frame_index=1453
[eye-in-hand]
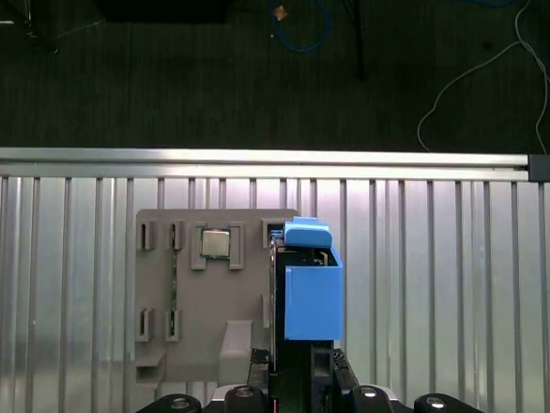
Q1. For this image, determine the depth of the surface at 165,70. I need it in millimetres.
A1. 1303 millimetres.

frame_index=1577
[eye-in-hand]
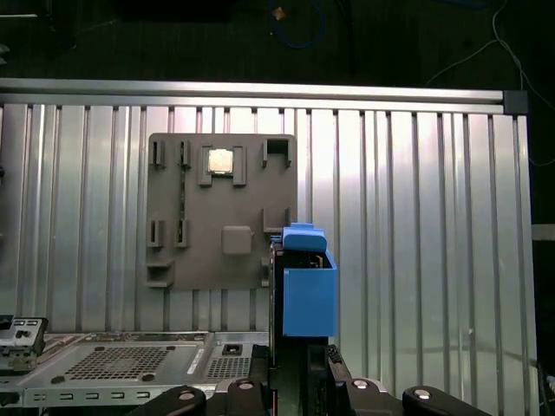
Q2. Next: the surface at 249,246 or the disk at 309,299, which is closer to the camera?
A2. The disk at 309,299.

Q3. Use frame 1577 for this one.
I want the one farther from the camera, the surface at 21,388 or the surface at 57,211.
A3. The surface at 57,211.

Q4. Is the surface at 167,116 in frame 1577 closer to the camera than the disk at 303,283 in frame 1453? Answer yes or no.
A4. No.

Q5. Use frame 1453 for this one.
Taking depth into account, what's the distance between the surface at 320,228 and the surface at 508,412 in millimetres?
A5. 526 millimetres.

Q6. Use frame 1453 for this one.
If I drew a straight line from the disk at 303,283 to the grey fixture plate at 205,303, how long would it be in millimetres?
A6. 372 millimetres.

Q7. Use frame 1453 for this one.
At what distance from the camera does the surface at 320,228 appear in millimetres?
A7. 137 millimetres.

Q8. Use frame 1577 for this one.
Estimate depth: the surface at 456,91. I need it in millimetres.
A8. 513 millimetres.

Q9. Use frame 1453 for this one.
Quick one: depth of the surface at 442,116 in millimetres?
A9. 1347 millimetres.

